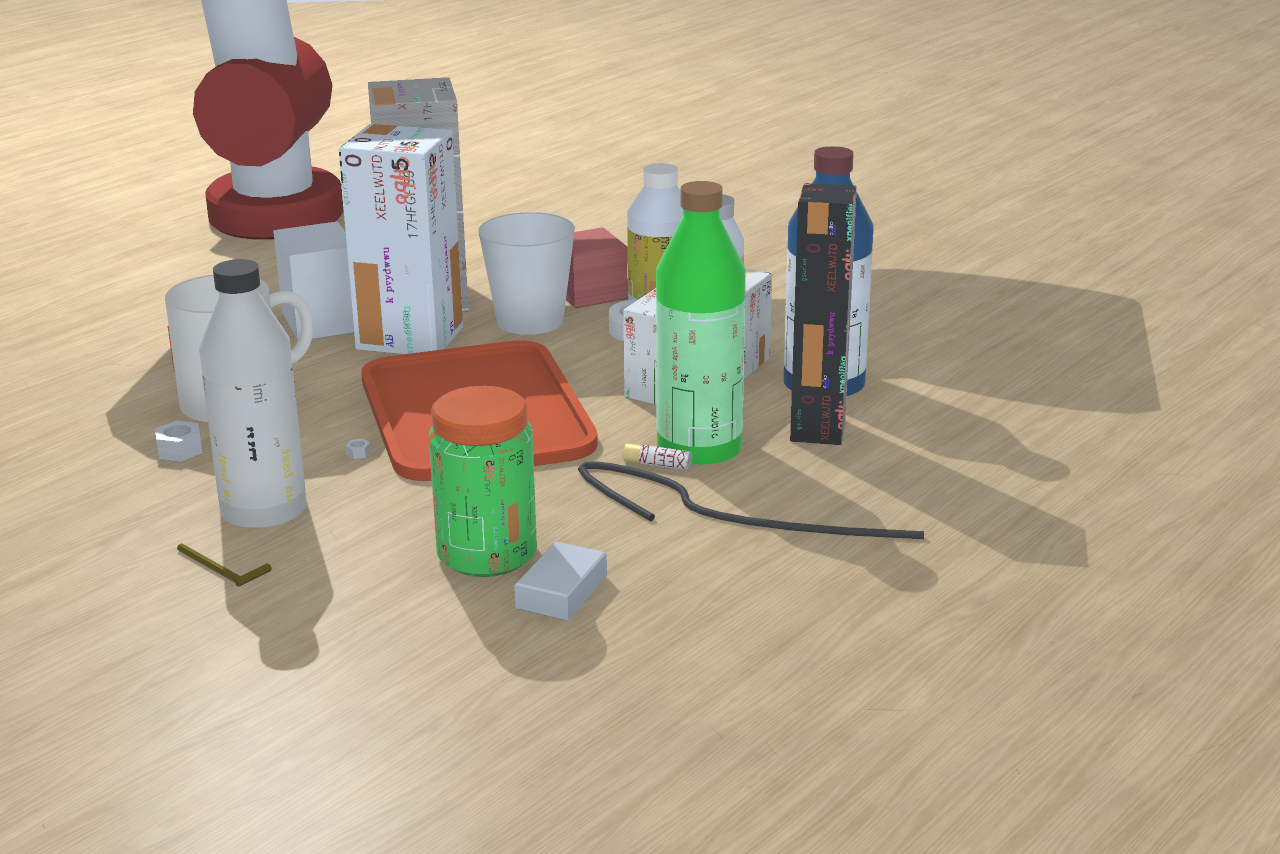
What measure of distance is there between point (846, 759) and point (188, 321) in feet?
2.100

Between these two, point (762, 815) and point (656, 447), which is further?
point (656, 447)

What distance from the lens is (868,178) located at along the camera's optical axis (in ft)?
6.292

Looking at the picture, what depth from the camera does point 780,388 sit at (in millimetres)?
1460

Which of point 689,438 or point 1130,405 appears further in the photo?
point 1130,405

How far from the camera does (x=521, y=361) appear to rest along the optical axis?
1503 mm

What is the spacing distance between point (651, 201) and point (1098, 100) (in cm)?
84.1

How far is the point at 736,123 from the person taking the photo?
6.871ft

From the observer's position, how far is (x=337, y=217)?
1807 mm

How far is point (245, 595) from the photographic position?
46.68 inches

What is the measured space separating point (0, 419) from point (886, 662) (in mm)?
741

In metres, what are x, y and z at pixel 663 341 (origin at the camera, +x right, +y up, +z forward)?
(0.017, 0.062, 1.314)

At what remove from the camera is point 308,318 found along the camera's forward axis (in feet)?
4.767

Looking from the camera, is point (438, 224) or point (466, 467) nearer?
point (466, 467)

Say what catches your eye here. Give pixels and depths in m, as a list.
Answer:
- box (316, 276): 1.530 m
- block (597, 269): 1.601 m

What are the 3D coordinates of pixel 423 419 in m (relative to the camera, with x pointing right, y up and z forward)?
(-0.169, 0.006, 1.408)

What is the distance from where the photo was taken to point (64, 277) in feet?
5.529

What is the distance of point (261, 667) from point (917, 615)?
0.415 metres
